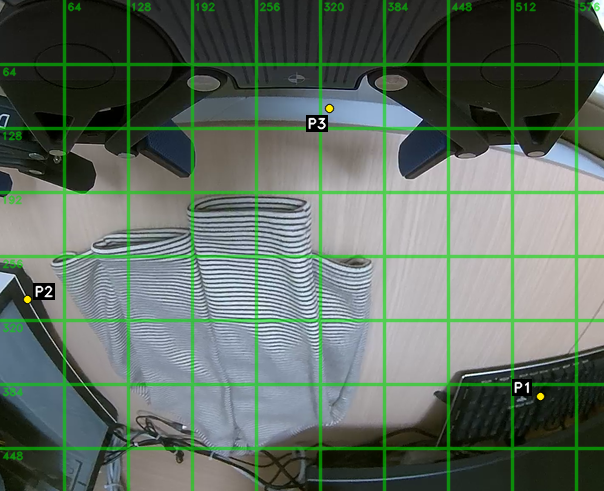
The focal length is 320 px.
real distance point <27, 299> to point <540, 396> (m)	0.690
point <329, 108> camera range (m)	0.191
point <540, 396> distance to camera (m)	0.316
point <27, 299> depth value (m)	0.279
